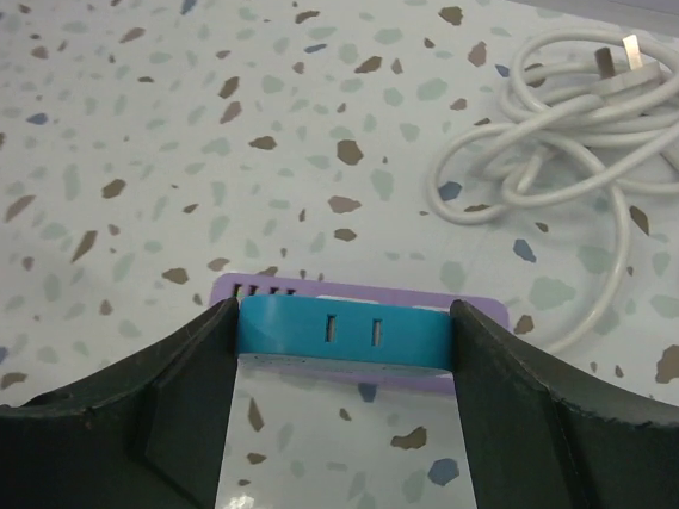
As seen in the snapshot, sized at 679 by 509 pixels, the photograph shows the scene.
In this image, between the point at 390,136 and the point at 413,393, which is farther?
the point at 390,136

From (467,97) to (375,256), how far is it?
0.406 feet

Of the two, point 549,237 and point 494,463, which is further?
point 549,237

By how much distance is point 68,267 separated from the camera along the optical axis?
32.5cm

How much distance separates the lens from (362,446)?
0.247 meters

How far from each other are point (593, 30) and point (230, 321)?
0.839 feet

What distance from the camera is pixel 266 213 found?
0.306 meters

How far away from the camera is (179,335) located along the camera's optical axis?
11.0 cm

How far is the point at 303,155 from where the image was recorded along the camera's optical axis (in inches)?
12.43

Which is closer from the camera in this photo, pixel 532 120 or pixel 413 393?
pixel 532 120

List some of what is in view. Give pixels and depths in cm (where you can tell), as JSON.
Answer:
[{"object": "blue plug", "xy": [343, 327], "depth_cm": 12.7}, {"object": "strip", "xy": [425, 298], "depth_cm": 23.5}, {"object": "coiled white cable", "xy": [579, 130]}]

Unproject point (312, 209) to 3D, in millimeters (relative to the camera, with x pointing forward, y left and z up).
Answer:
(301, 17, 29)

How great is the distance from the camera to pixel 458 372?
0.133 meters

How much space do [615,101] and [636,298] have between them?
10.5cm

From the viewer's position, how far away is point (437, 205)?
0.276 m

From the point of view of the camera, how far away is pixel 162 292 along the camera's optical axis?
0.303 meters

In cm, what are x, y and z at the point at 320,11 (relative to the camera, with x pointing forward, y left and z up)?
(35.7, 1.5, 18.6)

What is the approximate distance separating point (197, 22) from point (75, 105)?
0.119 meters
